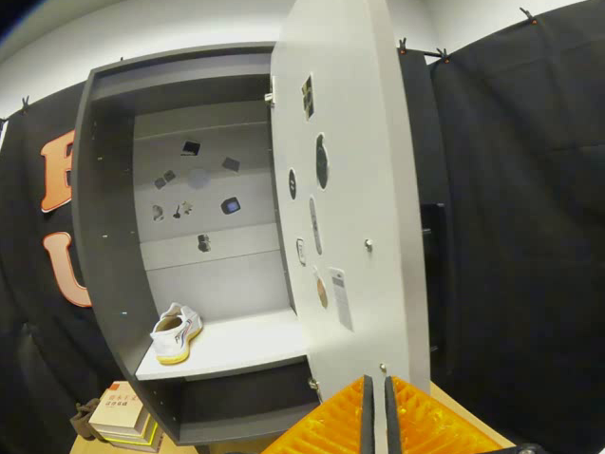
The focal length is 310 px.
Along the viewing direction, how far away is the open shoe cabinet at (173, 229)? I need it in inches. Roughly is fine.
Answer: The camera is 28 in from the open shoe cabinet at (173, 229).
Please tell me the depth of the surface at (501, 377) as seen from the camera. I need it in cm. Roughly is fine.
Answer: Somewhere near 87 cm.
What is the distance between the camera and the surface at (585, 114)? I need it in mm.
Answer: Approximately 546 mm.
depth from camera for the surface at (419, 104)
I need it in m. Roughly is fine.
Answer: Maybe 1.09 m.
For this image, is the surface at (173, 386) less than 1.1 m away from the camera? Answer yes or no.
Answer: yes
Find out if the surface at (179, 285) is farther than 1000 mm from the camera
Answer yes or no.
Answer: no
